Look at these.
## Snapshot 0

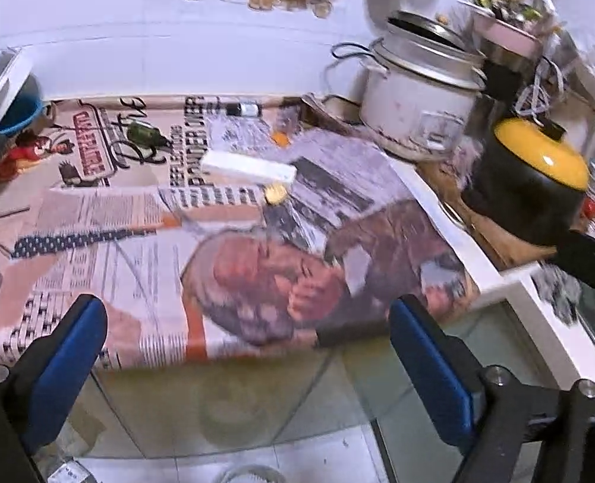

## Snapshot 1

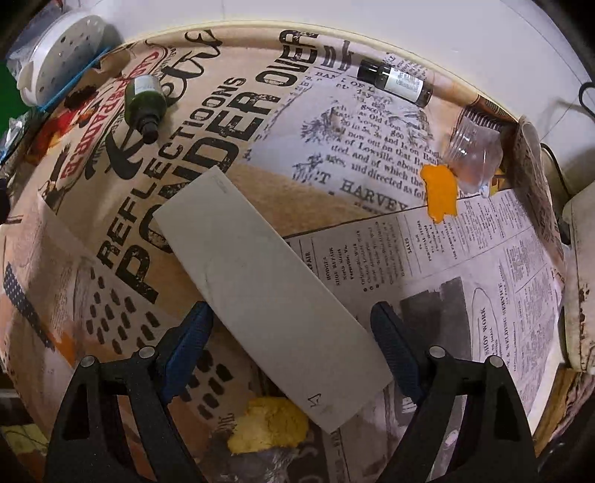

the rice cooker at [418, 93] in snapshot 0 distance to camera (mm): 616
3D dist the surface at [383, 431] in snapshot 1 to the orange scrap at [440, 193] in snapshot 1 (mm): 157
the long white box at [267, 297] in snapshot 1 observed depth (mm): 98
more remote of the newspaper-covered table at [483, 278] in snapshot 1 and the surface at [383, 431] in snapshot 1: newspaper-covered table at [483, 278] in snapshot 1
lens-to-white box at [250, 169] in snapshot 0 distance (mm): 566
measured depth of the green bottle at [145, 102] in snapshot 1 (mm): 122
